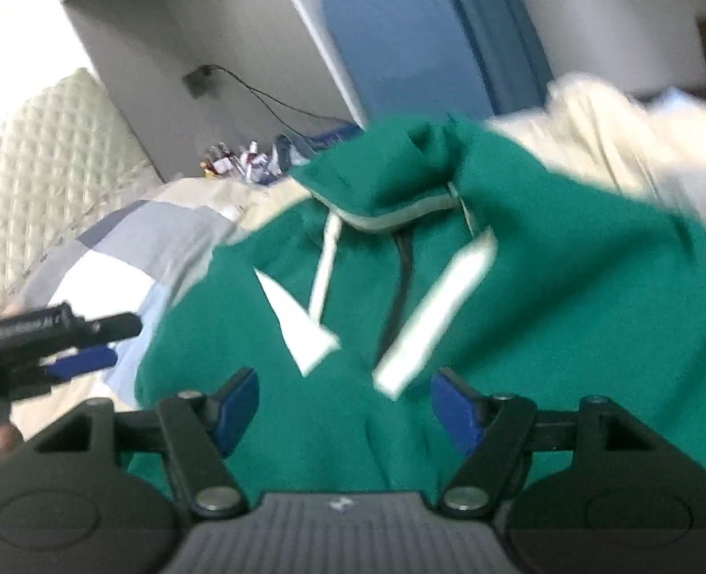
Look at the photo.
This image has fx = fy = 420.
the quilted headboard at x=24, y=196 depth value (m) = 0.75
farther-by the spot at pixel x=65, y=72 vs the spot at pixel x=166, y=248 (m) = 0.26
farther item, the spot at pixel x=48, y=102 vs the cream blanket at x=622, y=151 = spot at pixel x=48, y=102
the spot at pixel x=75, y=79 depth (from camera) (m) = 0.87
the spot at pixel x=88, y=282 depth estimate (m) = 0.60
